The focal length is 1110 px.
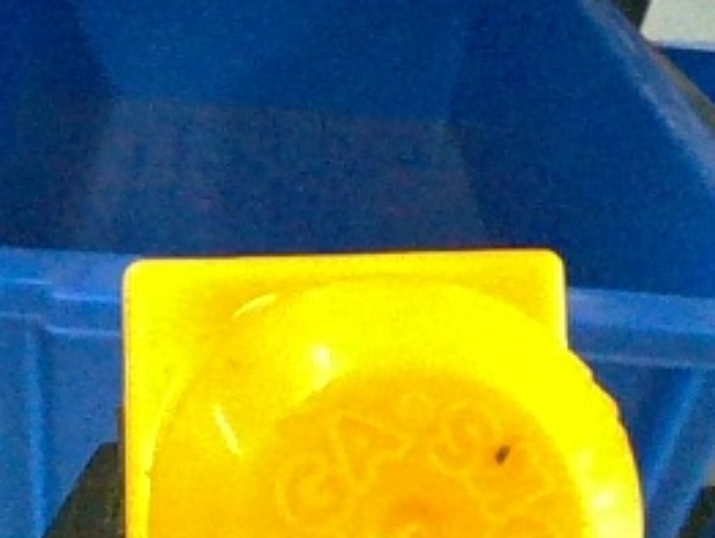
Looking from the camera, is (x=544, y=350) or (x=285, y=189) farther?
(x=285, y=189)

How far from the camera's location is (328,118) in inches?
30.72

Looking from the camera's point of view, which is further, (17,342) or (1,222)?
(1,222)

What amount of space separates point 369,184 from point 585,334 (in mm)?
396

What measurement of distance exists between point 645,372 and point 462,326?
29.9 centimetres

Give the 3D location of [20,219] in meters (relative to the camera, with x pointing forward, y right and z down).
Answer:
(0.631, -0.198, -0.029)

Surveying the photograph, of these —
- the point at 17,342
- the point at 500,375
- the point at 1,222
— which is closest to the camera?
the point at 500,375

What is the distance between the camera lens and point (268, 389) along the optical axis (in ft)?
0.218

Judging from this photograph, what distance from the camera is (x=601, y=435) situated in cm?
6.9

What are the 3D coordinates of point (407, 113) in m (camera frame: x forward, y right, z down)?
(0.790, 0.034, -0.110)

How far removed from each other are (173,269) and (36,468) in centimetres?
29.0

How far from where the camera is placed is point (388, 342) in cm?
6.8

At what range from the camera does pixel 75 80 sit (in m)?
0.748

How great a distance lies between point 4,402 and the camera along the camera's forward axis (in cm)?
33.4

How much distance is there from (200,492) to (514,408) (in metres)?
0.019

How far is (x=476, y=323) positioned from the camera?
0.228 ft

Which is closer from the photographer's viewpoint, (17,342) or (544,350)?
(544,350)

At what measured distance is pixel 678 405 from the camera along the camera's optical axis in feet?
1.176

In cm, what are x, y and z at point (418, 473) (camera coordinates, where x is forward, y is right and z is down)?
(6.6, 0.3, 1.2)

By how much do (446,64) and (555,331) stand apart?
713 millimetres

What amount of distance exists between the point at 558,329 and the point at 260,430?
0.026 meters

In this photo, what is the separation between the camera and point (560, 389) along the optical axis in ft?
0.226

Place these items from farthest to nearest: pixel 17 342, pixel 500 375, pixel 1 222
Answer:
1. pixel 1 222
2. pixel 17 342
3. pixel 500 375
